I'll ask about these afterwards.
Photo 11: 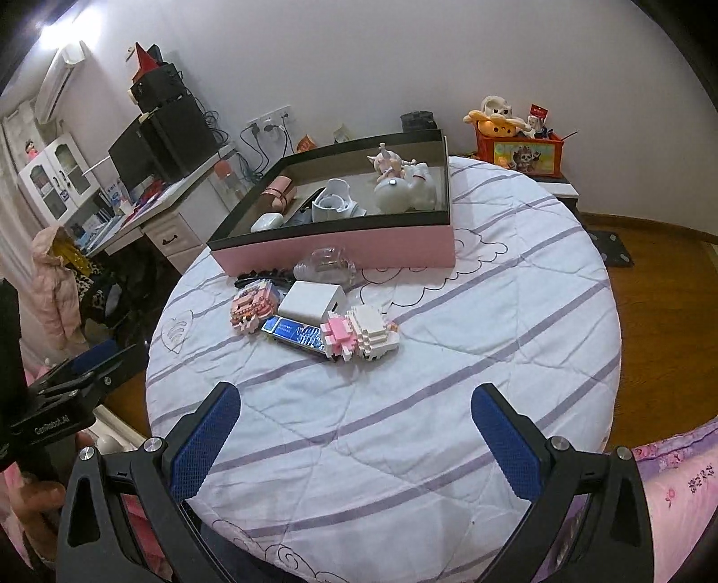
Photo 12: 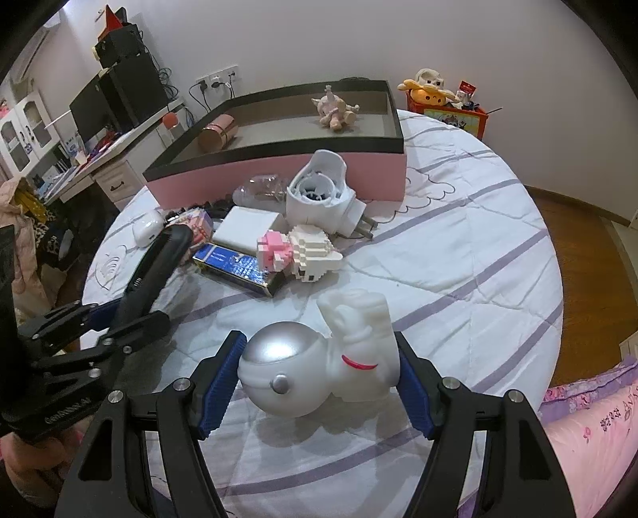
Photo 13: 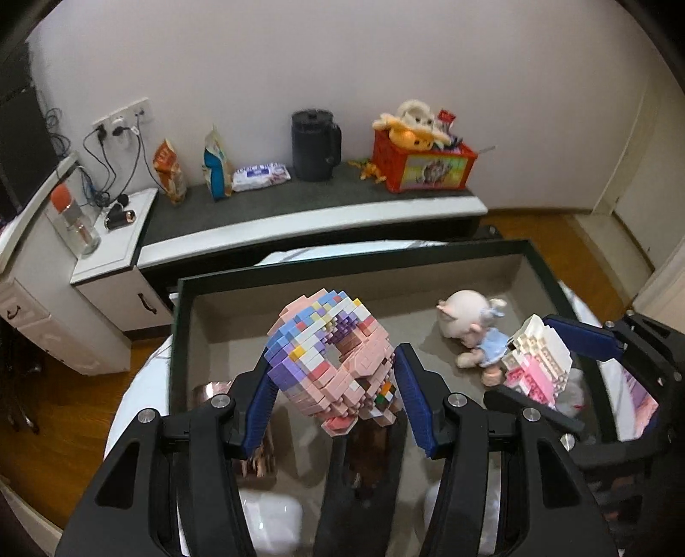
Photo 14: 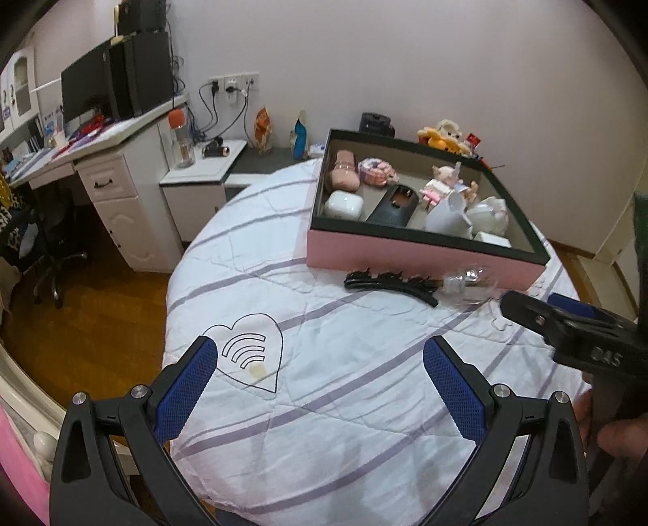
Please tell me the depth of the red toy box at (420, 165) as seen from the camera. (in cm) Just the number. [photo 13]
76.3
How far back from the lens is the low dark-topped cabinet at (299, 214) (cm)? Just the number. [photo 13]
74.0
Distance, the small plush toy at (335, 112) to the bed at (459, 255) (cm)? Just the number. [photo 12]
24.3
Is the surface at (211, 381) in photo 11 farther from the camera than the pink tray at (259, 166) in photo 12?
Yes.
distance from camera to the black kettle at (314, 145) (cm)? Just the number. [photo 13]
72.5
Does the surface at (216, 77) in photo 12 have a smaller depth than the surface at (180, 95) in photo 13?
No.
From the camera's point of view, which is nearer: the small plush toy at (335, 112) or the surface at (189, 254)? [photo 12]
surface at (189, 254)
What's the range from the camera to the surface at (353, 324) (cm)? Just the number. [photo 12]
8.6
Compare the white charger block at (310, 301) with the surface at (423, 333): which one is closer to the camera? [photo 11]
surface at (423, 333)
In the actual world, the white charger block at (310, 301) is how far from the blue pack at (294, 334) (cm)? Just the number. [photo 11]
3.2
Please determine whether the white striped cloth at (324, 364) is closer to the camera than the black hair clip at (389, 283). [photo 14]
Yes.
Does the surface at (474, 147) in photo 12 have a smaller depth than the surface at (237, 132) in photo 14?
Yes.
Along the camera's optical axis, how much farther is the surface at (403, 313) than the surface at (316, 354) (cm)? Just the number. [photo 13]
11.3
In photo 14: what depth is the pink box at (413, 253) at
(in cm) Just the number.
21.3
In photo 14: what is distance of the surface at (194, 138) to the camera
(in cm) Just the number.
103.1
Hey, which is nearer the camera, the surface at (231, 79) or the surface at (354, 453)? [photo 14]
surface at (354, 453)
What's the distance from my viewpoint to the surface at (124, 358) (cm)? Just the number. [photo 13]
79.2
